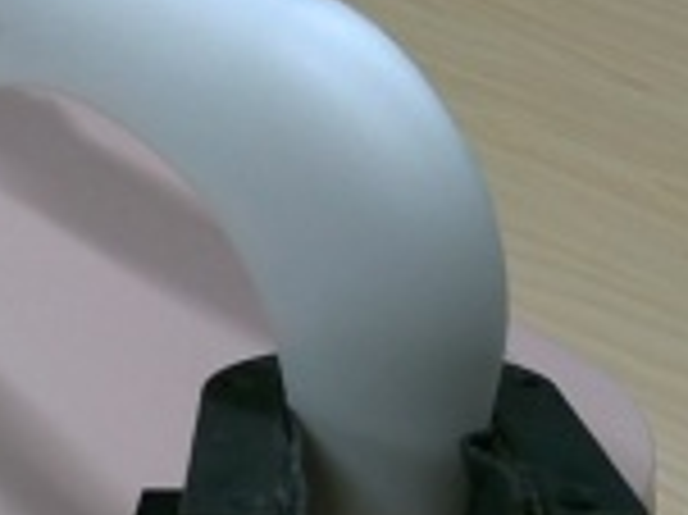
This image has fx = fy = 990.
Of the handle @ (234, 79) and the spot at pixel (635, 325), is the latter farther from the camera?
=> yes
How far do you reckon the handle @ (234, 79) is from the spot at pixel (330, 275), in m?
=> 0.018 metres
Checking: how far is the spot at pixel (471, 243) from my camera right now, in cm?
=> 8.4 centimetres
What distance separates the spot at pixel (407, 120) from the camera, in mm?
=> 83 millimetres
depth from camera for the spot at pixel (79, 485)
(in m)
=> 0.136 metres
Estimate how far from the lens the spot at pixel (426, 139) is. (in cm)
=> 8.3 centimetres
